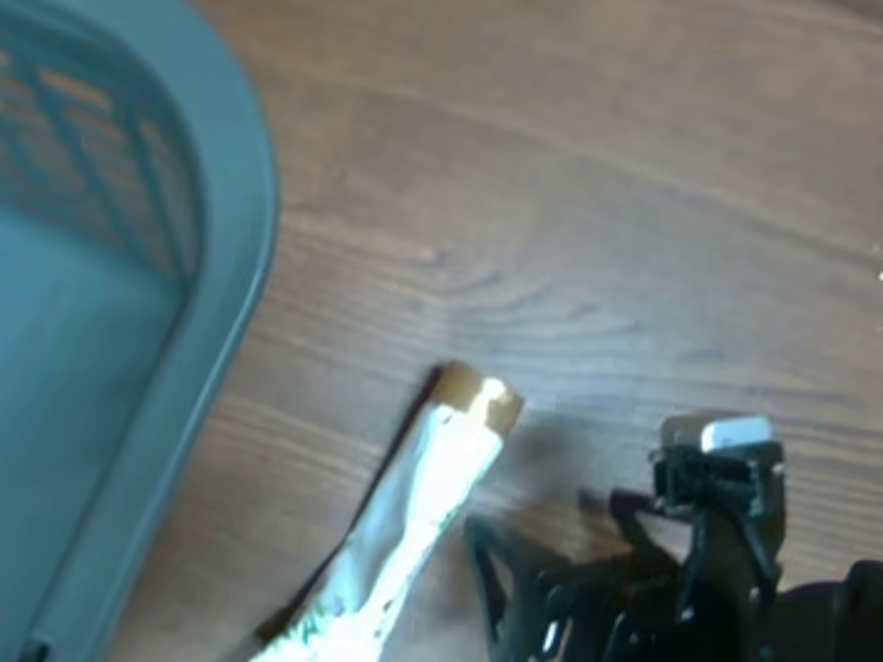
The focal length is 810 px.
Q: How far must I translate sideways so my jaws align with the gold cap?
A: right 3.9 cm
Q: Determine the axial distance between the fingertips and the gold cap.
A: approx. 29.4 cm
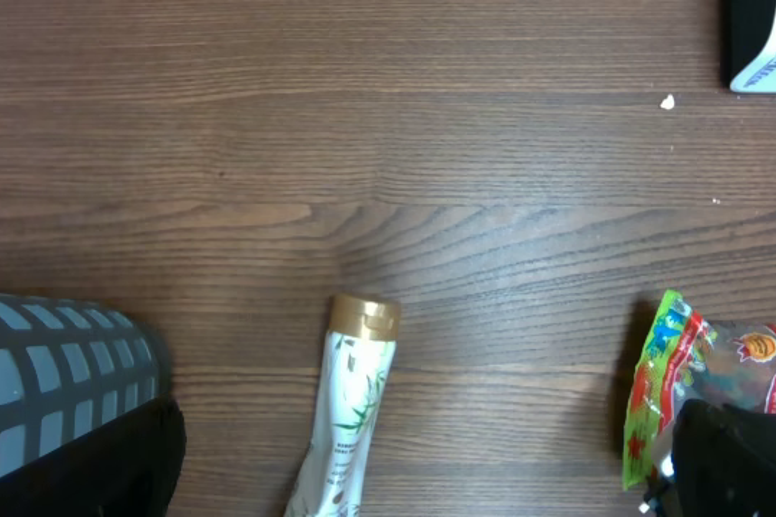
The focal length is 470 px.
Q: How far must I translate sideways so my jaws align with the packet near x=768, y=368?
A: right 22.7 cm
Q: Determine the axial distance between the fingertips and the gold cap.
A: approx. 18.6 cm
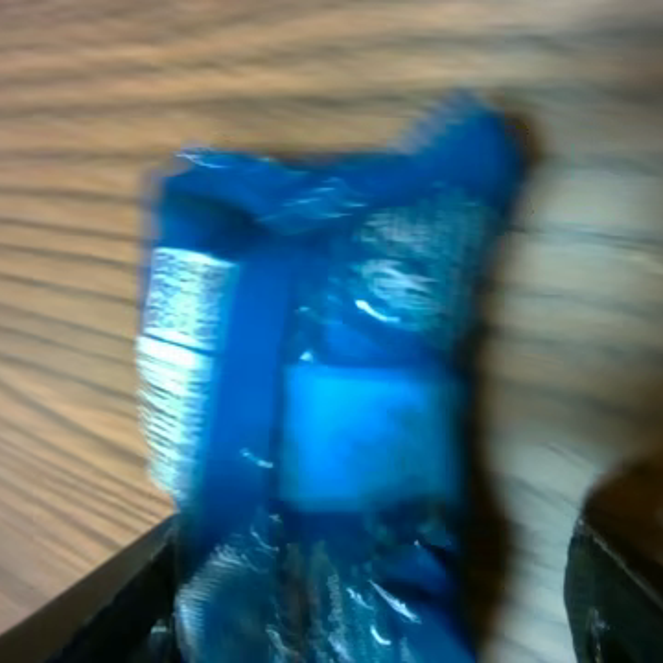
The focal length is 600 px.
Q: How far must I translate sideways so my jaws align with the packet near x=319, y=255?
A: left 0.9 cm
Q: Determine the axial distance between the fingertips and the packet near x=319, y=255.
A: approx. 1.0 cm
